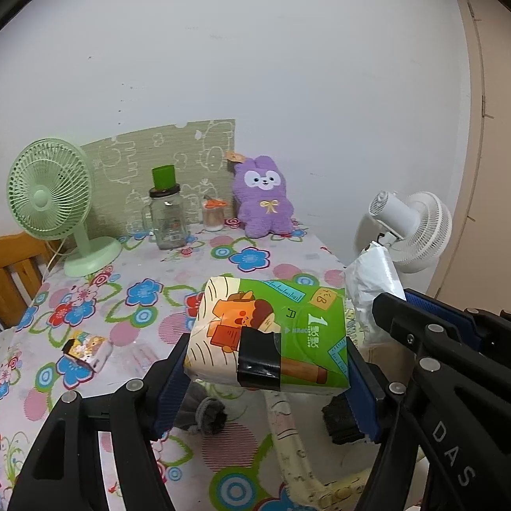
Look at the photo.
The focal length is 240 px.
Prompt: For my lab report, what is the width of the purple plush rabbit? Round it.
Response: 12 centimetres

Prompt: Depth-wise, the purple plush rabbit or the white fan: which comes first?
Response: The purple plush rabbit

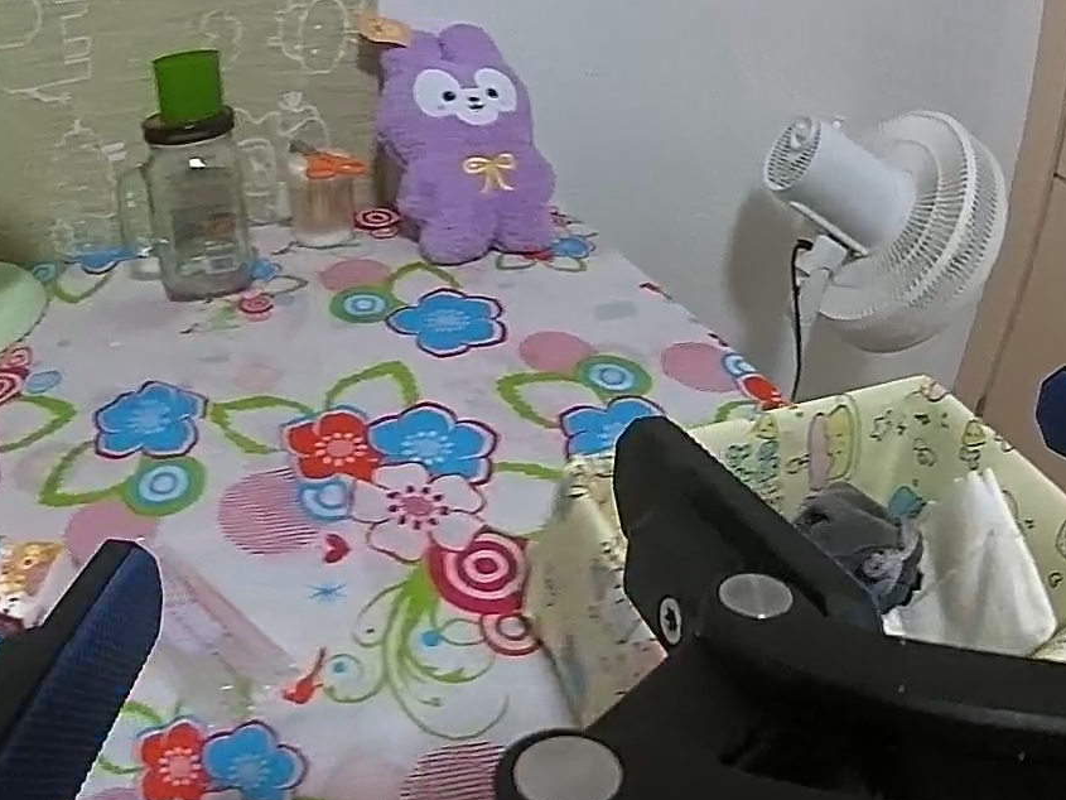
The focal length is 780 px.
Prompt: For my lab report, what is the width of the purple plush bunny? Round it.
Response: 12 centimetres

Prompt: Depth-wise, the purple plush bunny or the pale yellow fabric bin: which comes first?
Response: The pale yellow fabric bin

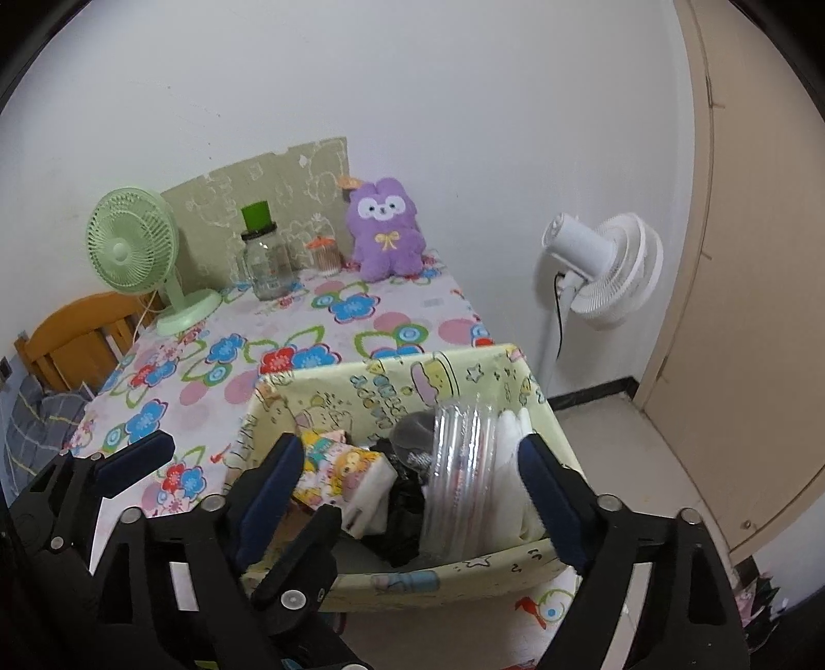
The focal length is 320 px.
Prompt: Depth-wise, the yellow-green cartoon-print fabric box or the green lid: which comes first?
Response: The yellow-green cartoon-print fabric box

